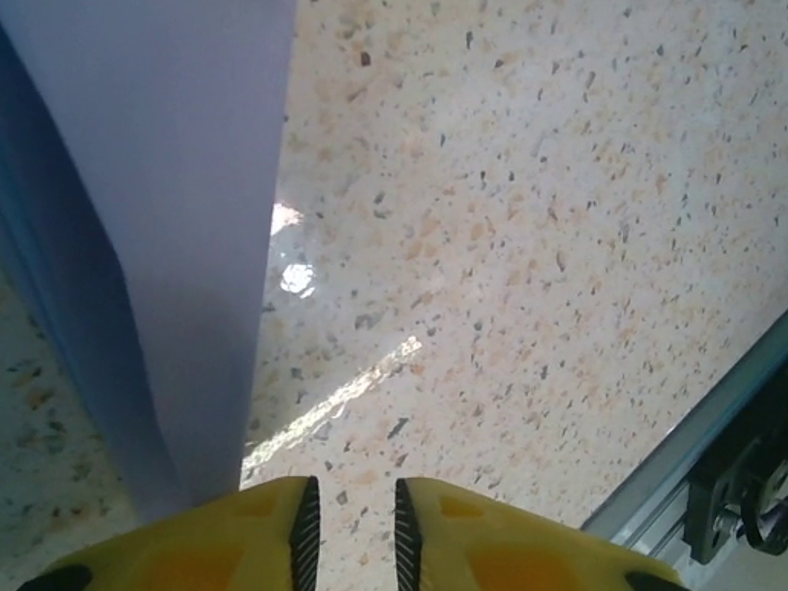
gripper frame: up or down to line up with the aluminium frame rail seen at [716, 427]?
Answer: down
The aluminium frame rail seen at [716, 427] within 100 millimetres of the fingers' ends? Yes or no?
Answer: no
